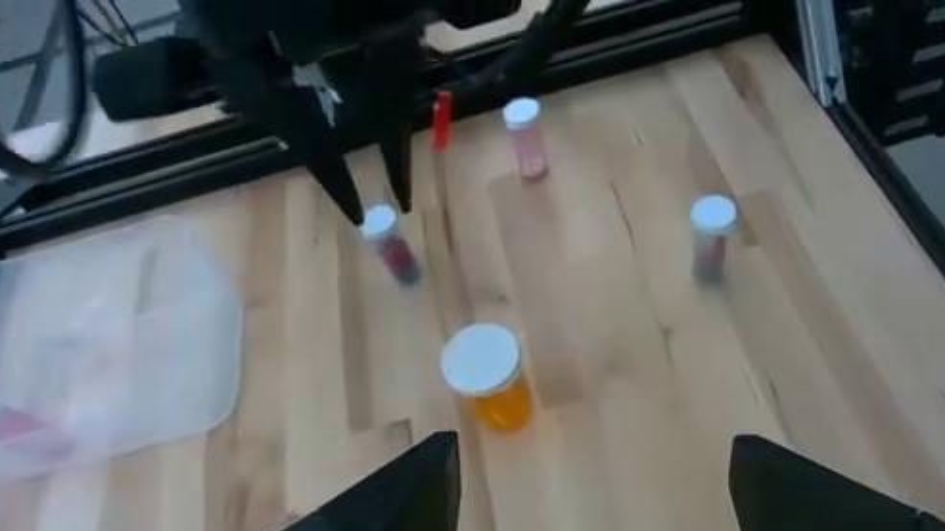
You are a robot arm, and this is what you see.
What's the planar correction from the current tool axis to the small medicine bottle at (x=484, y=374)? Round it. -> left 4 cm / down 7 cm
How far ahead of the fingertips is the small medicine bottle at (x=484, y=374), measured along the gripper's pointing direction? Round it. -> around 22 cm
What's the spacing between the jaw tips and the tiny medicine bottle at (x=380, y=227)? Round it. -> around 35 cm
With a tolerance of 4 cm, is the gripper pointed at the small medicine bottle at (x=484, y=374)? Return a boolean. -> false
